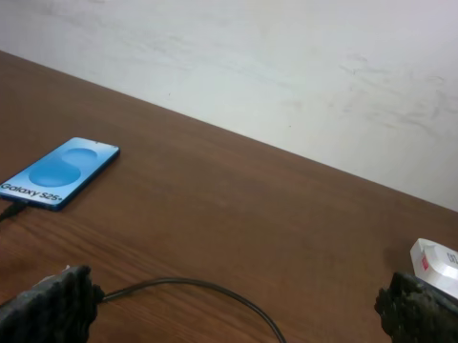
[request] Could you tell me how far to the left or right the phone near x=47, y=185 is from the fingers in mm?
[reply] Left by 230 mm.
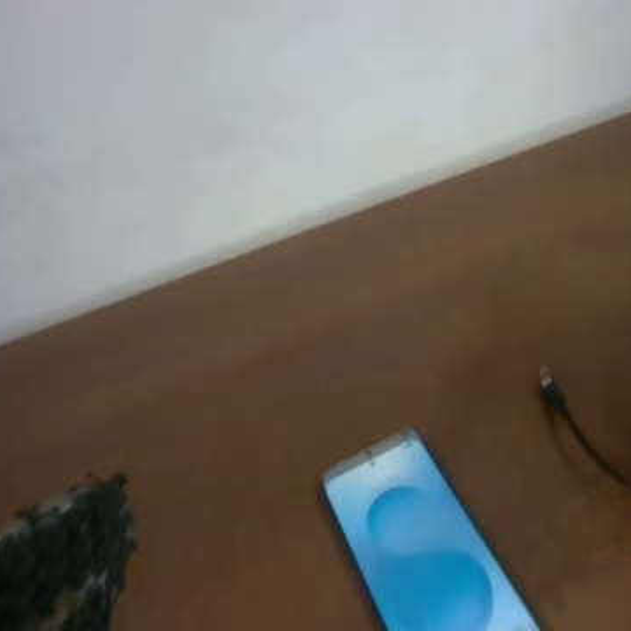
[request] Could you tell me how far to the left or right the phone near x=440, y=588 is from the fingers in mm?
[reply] Right by 24 mm.
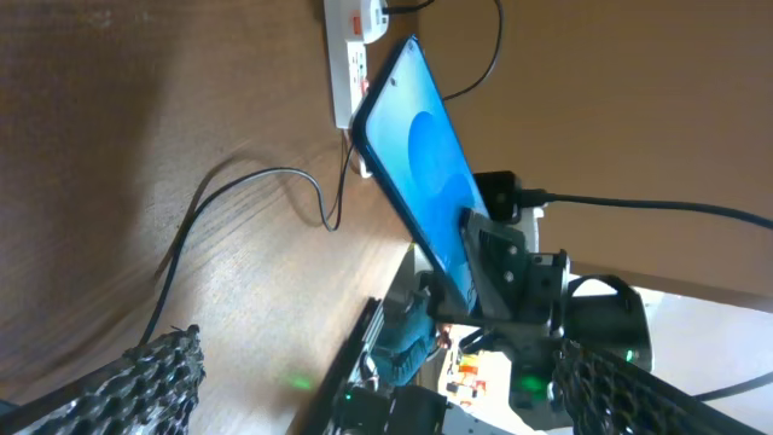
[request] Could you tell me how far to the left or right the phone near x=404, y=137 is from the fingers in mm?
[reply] Right by 9 mm.
